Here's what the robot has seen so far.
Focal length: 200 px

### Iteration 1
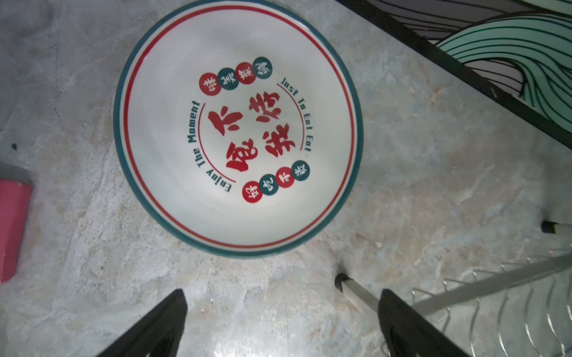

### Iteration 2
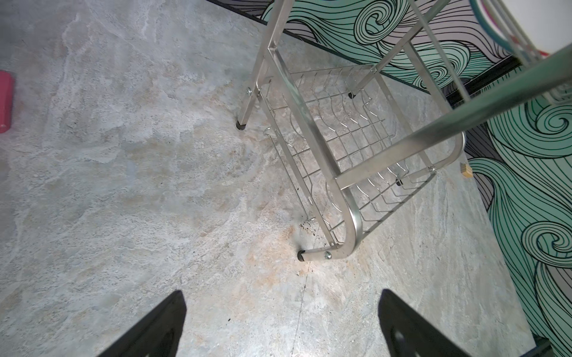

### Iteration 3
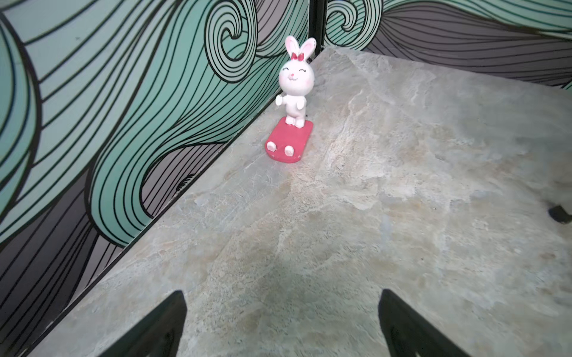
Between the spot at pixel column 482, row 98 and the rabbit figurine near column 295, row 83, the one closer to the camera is the rabbit figurine near column 295, row 83.
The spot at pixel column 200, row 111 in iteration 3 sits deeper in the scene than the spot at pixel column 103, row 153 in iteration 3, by 0.083 meters.
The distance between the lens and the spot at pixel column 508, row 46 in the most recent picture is 0.341 meters.
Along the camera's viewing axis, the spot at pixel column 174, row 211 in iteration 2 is 0.262 meters out.
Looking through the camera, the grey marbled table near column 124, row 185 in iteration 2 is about 0.249 meters away.
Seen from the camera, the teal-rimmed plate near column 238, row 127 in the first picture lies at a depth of 0.183 meters.
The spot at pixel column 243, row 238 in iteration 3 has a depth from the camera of 0.204 meters.
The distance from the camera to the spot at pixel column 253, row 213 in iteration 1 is 0.181 meters.
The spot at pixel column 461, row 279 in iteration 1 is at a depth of 0.238 meters.
